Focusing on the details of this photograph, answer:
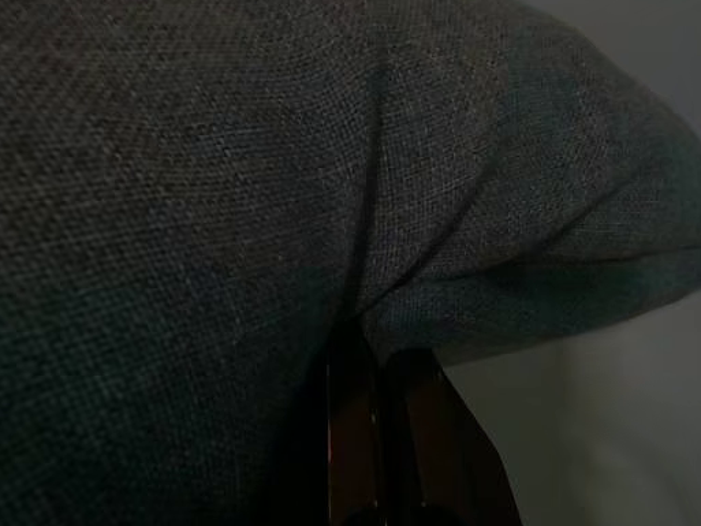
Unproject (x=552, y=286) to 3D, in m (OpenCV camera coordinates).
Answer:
(0.040, 0.005, 0.112)

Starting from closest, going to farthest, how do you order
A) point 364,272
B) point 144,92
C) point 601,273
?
point 144,92 < point 364,272 < point 601,273

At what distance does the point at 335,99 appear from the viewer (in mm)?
74

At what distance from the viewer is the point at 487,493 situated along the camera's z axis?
68 millimetres

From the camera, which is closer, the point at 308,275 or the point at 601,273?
the point at 308,275

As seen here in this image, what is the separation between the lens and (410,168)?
0.085 m

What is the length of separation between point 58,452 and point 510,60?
8.8 cm

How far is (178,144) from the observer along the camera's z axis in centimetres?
6.0

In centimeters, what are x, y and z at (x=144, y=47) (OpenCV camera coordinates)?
(-2.4, -2.5, 6.2)

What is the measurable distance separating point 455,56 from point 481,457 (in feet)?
0.198

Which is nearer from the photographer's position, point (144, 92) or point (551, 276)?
point (144, 92)

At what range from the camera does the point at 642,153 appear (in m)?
0.114

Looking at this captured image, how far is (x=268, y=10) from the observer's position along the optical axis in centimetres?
7.1

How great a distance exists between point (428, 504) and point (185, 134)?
0.051 m

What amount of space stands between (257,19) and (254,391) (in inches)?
1.84

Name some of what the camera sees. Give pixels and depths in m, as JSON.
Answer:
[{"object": "fabric", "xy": [159, 183], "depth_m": 0.058}]

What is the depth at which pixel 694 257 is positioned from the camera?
0.139 metres

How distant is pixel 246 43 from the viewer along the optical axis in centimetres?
6.8
